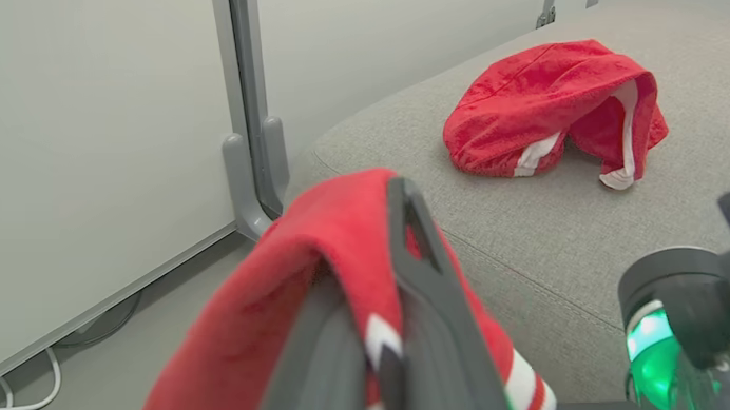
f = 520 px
(1) What's the length of the vector from the spot at pixel (29, 221) to the spot at pixel (140, 281) in meters? No need to be exact.
Solution: About 0.21 m
(2) Is the spot at pixel (29, 221) nearer than 1 m to the camera or not?
Solution: Yes
(3) Find the distance between the spot at pixel (645, 211) and the camera. (Unit: meters) No need to be exact.
Solution: About 0.45 m
(4) How far from the spot at pixel (235, 10) is the spot at pixel (525, 292) in meters? No need to be exact.
Solution: About 0.58 m
(5) please estimate depth for the spot at pixel (235, 10)
(Unit: meters) No need to be exact.
Solution: About 0.75 m
(6) Can you tell how far the spot at pixel (525, 292) is from the camera in meters? No need to be exact.
Solution: About 0.43 m
(7) Is the camera more than 0.48 m away from the spot at pixel (116, 387)?
Solution: Yes
